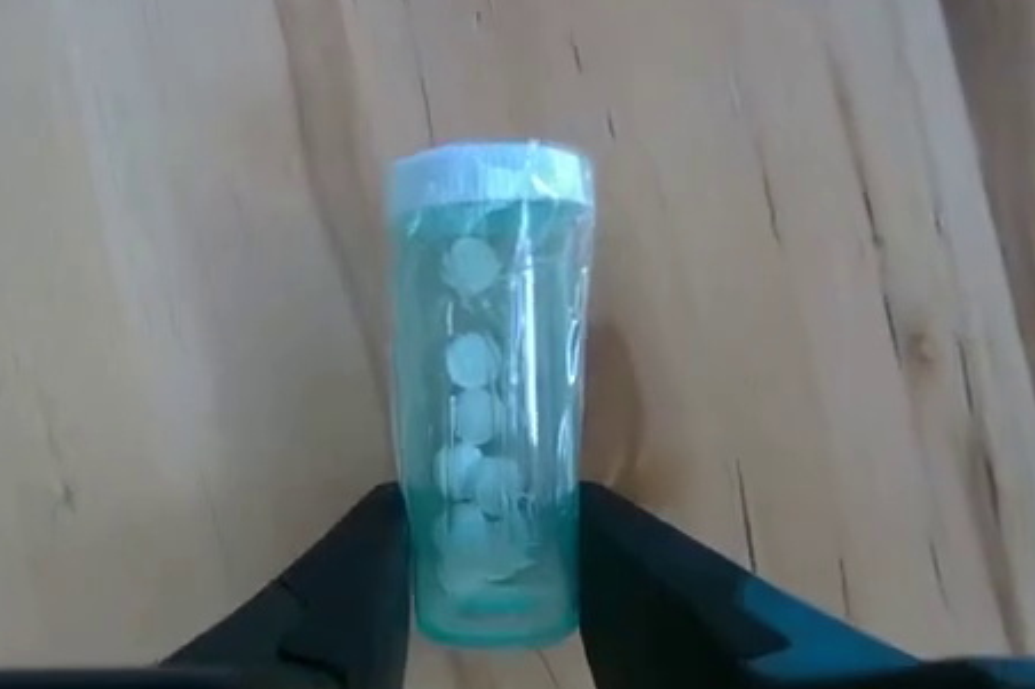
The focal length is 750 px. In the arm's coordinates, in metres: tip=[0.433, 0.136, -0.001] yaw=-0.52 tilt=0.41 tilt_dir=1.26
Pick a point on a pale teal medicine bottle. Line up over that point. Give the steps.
Pale teal medicine bottle: at (488, 408)
Going straight down, the gripper lands at: (502, 511)
Offset right in the image ≈ -0.002 m
Offset up in the image ≈ 0.015 m
Image right, in the arm's axes = (cos(yaw), sin(yaw)) = (cos(-0.52), sin(-0.52)) = (0.868, -0.497)
Image up, in the arm's axes = (-sin(yaw), cos(yaw)) = (0.497, 0.868)
Move = offset right * image right + offset up * image up = -0.002 * (0.868, -0.497) + 0.015 * (0.497, 0.868) = (0.006, 0.014) m
Goal = tip + move = (0.433, 0.136) + (0.006, 0.014) = (0.439, 0.150) m
Length of the move = sqrt(0.006^2 + 0.014^2) = 0.015 m
Already lined up (within 0.02 m)? 0.015 < 0.02, so yes
